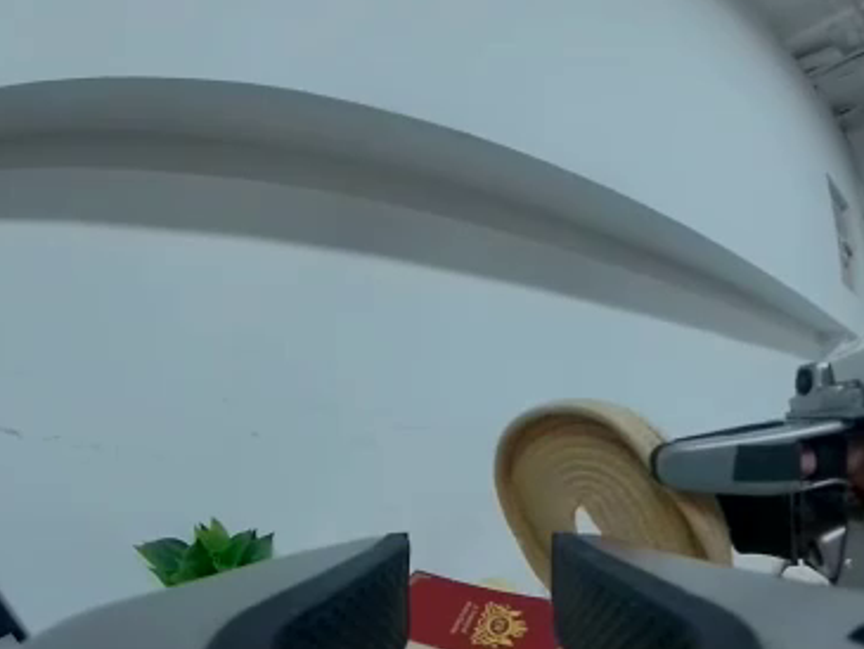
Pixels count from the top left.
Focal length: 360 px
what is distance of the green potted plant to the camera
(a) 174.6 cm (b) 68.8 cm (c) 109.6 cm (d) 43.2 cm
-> (d)
